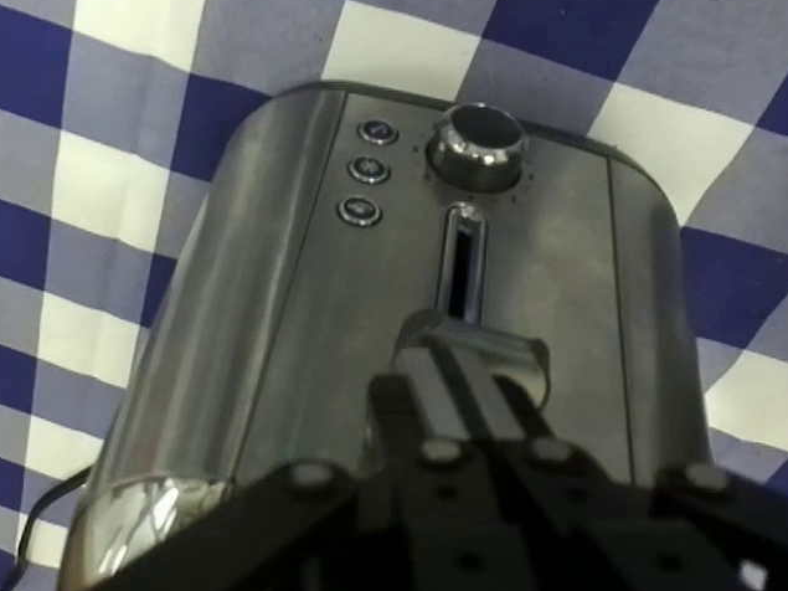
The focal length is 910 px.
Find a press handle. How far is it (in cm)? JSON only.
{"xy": [482, 337], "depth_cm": 17.7}
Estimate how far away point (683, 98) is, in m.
0.277
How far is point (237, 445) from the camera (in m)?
0.186
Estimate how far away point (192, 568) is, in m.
0.104
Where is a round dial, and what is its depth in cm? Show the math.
Position in the image: (477, 147)
Edges: (430, 139), (522, 158)
Span in pixels = √((522 - 430)² + (158 - 139)²) = 94 px
Real span ≈ 2.5 cm
Distance = focal length × real span / span in pixels = 910 × 2.5 / 94 = 24.2 cm
